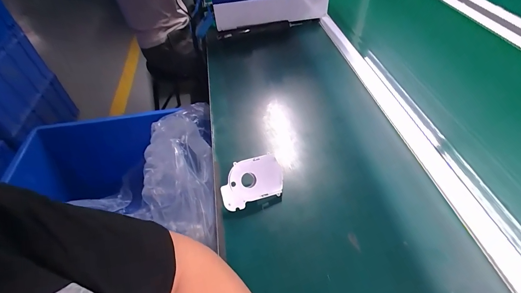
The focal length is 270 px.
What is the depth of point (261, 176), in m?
0.424
